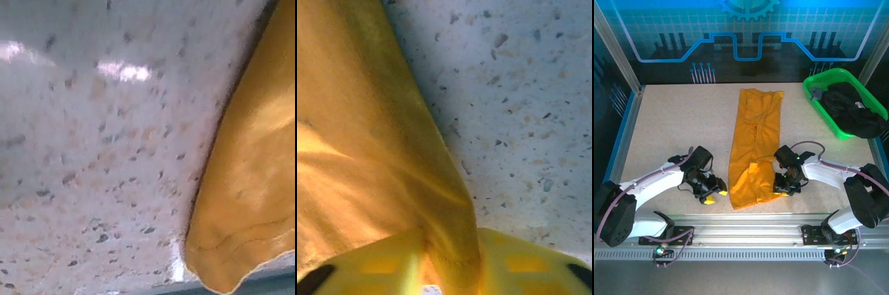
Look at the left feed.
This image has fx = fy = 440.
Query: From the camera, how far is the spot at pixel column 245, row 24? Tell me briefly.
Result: Measured from the camera, the spot at pixel column 245, row 24 is 11 cm away.
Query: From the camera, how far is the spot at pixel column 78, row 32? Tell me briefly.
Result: Measured from the camera, the spot at pixel column 78, row 32 is 9 cm away.
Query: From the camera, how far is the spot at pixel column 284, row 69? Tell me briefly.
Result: Measured from the camera, the spot at pixel column 284, row 69 is 11 cm away.
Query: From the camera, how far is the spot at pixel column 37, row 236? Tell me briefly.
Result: Measured from the camera, the spot at pixel column 37, row 236 is 12 cm away.
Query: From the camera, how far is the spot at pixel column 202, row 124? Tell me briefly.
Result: Measured from the camera, the spot at pixel column 202, row 124 is 12 cm away.
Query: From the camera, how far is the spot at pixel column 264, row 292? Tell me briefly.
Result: Measured from the camera, the spot at pixel column 264, row 292 is 24 cm away.
